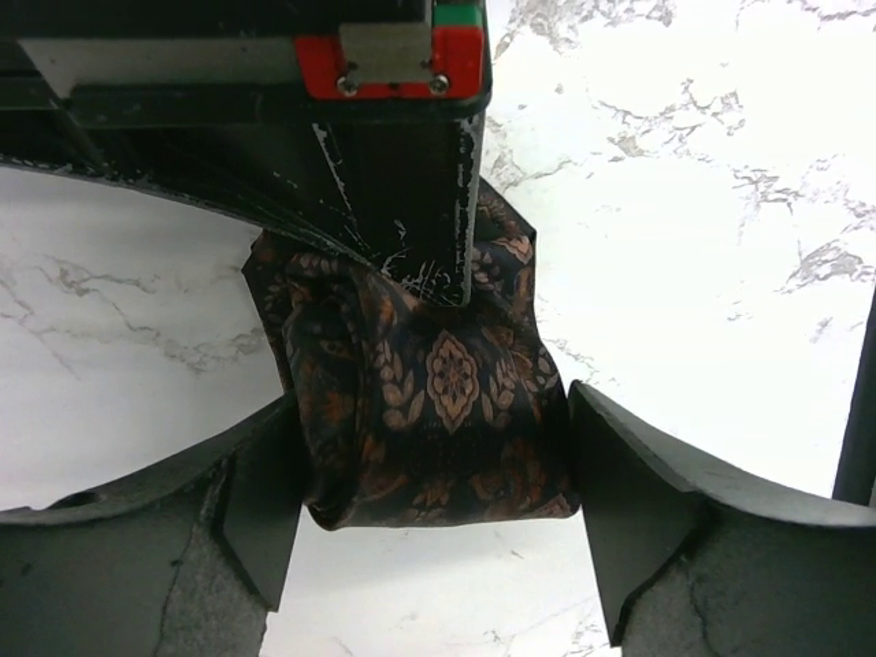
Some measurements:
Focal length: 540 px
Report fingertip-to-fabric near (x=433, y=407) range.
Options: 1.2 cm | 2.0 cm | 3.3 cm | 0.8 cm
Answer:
3.3 cm
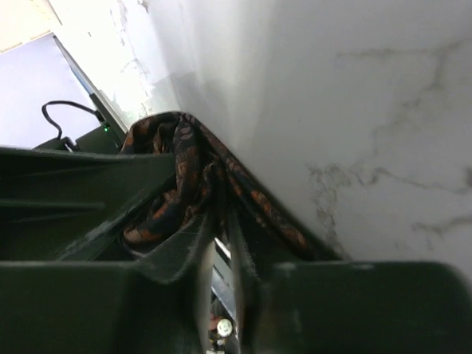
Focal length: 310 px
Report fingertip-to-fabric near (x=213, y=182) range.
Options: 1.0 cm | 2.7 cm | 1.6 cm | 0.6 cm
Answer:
2.7 cm
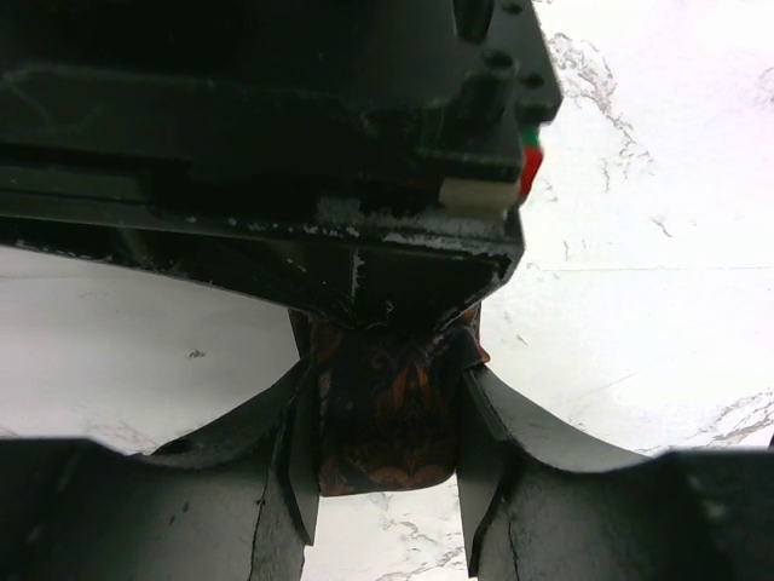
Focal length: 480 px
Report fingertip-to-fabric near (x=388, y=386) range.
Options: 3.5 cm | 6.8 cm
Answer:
3.5 cm
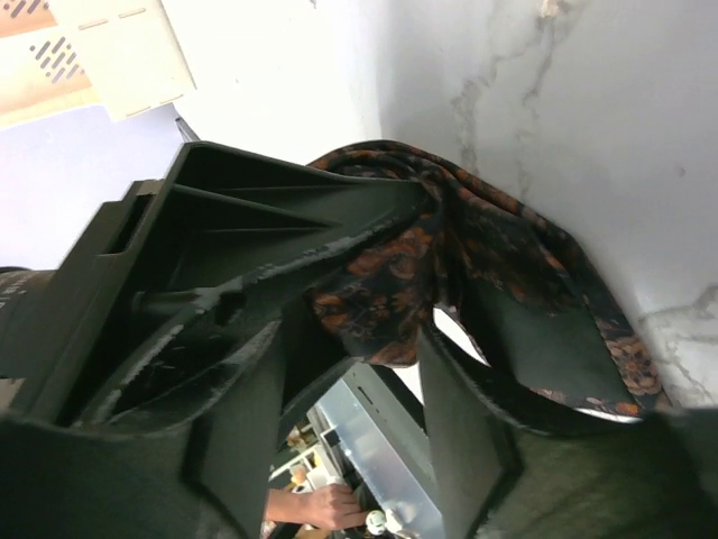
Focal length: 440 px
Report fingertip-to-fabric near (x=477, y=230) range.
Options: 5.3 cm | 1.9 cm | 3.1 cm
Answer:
5.3 cm
